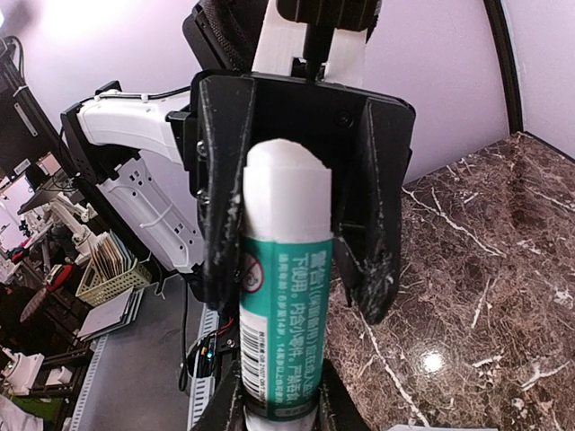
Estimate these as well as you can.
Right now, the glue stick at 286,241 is 5 cm from the gripper tips.
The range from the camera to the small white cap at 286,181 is 6 cm.
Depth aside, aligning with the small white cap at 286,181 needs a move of 0 cm to the right and 7 cm up.
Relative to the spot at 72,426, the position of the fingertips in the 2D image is higher.
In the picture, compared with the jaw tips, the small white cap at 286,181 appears higher.
